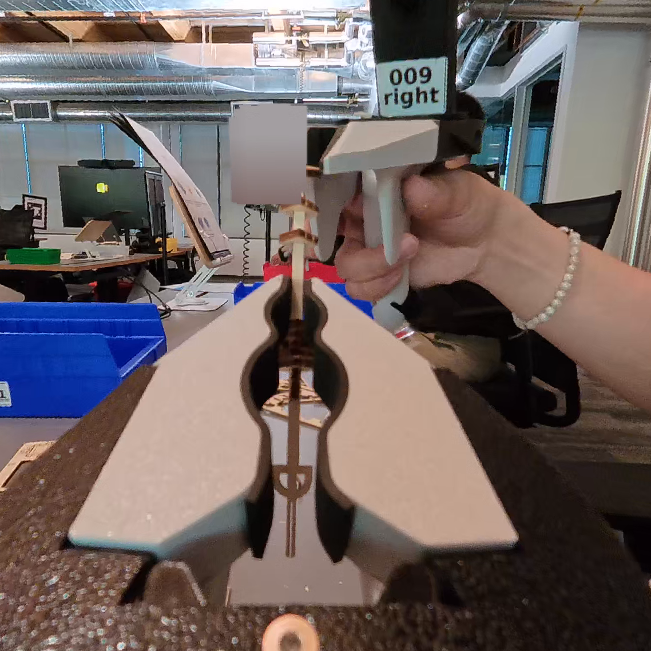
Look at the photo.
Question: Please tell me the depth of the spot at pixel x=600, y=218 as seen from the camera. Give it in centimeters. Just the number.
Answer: 132.8

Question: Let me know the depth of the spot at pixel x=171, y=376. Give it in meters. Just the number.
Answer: 0.092

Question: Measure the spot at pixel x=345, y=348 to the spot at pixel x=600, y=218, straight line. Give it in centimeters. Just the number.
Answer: 146.3

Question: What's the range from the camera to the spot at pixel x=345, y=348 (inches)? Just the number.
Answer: 4.1

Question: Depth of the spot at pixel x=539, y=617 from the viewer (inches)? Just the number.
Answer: 2.3

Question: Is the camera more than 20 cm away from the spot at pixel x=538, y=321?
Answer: Yes

